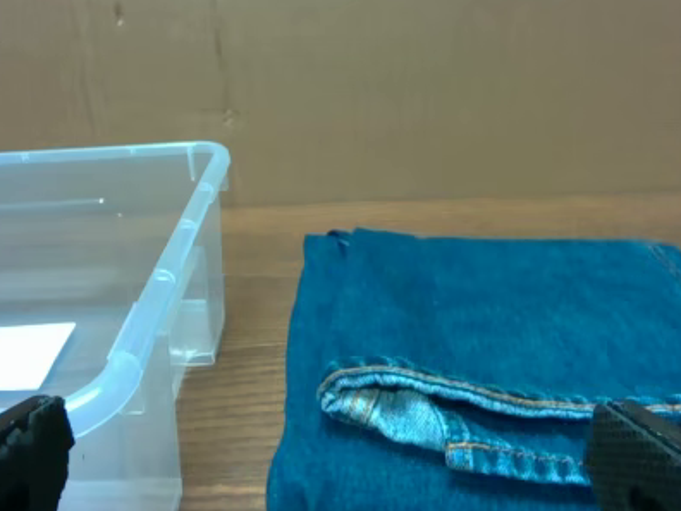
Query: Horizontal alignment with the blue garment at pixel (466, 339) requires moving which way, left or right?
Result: right
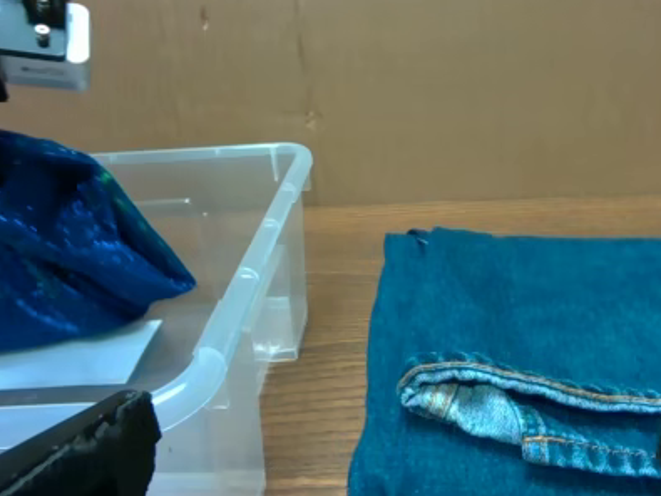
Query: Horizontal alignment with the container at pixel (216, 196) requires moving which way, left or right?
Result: left
